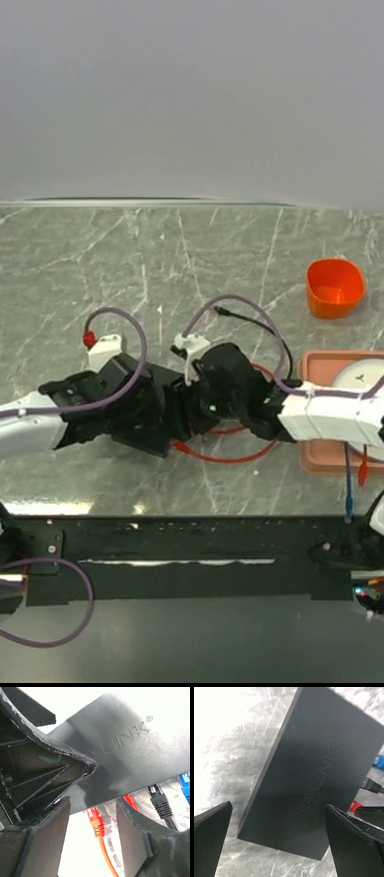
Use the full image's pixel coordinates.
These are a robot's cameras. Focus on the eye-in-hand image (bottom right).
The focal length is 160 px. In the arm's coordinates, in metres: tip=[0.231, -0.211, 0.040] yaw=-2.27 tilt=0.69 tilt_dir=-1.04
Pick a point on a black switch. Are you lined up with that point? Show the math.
Black switch: at (317, 770)
Spot straight below the gripper: (275, 804)
Offset right in the picture ≈ 0.040 m
Offset up in the picture ≈ 0.032 m
Picture right, in the arm's axes = (cos(yaw), sin(yaw)) = (cos(-2.27), sin(-2.27)) = (-0.644, -0.765)
Picture up, in the arm's axes = (-sin(yaw), cos(yaw)) = (0.765, -0.644)
Move = offset right · picture right + offset up · picture up = 0.040 · (-0.644, -0.765) + 0.032 · (0.765, -0.644) = (-0.001, -0.051) m
New position = tip + move = (0.231, -0.211) + (-0.001, -0.051) = (0.230, -0.262) m
Length of the move = √((-0.001)² + (-0.051)²) = 0.051 m
Lined up (within 0.02 m)? 0.051 ≥ 0.02, so no
